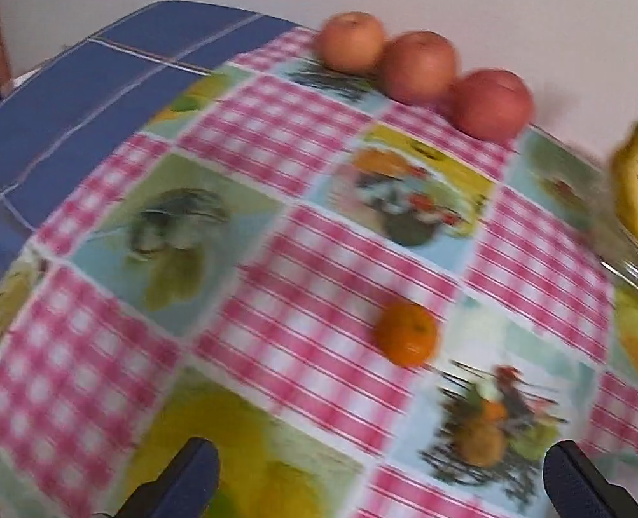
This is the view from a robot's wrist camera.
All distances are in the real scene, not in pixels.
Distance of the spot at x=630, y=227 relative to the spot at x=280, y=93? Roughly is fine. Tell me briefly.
Straight line: 0.31 metres.

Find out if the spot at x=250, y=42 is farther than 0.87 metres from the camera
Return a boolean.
False

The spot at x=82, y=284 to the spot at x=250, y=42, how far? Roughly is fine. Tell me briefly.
Looks like 0.32 metres.

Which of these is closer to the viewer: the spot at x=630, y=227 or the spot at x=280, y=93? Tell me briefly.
The spot at x=630, y=227 is closer.

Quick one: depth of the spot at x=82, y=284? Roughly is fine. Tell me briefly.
Close to 0.22 metres.

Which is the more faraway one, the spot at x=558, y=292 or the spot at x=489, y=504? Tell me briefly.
I think the spot at x=558, y=292.

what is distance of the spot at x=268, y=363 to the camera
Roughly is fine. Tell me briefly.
0.21 metres or so.

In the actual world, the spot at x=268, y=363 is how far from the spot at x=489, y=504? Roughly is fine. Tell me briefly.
Best guess: 0.15 metres.

